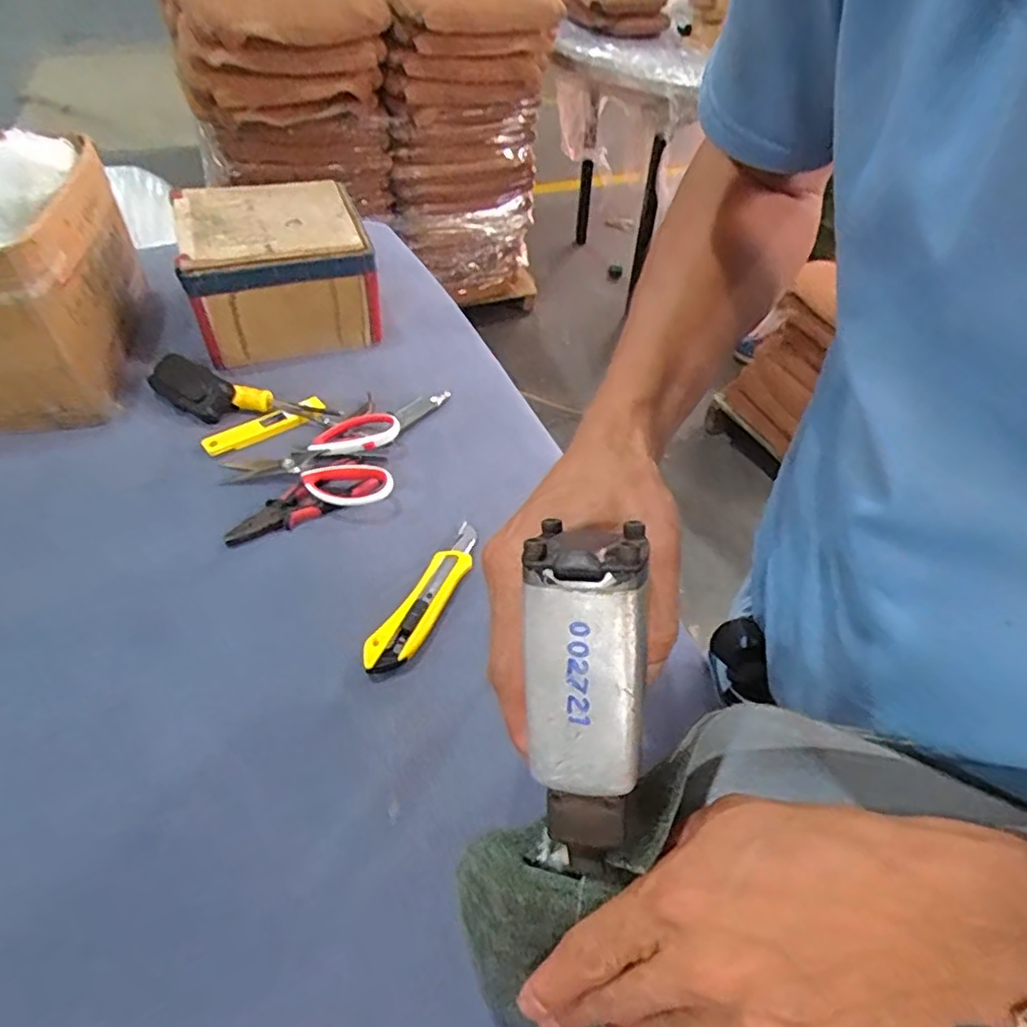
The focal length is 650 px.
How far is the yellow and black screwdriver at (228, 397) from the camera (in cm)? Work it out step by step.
Opposite edges: (156, 364), (333, 423)
Real size across the view ≈ 20.8 cm
Apparent size = √((333 − 156)² + (423 − 364)²) = 187 px
Distance = focal length × real size ÷ apparent size = 650 × 20.8 ÷ 187 = 72.3 cm
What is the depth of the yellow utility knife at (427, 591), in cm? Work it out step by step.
Opposite edges: (477, 535), (367, 674)
Real size across the view ≈ 15.4 cm
Apparent size = √((477 − 367)² + (674 − 535)²) = 177 px
Distance = focal length × real size ÷ apparent size = 650 × 15.4 ÷ 177 = 56.6 cm
